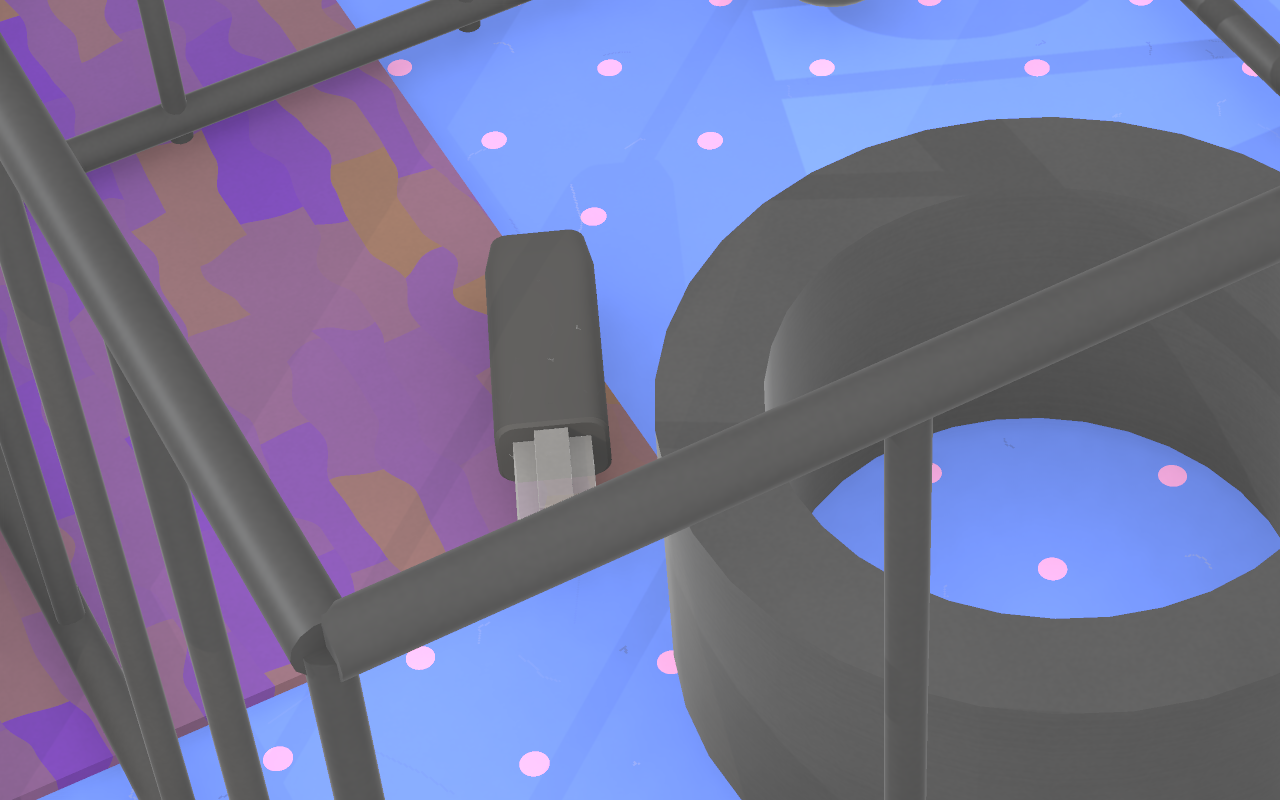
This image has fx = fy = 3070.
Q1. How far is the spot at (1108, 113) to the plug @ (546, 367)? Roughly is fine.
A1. 11 centimetres

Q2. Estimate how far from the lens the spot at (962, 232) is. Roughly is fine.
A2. 43 centimetres

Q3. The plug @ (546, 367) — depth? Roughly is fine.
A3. 46 centimetres

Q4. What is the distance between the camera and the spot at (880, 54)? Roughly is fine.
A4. 52 centimetres

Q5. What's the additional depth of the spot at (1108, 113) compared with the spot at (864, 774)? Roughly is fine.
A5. 12 centimetres

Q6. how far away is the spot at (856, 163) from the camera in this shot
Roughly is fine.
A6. 43 centimetres

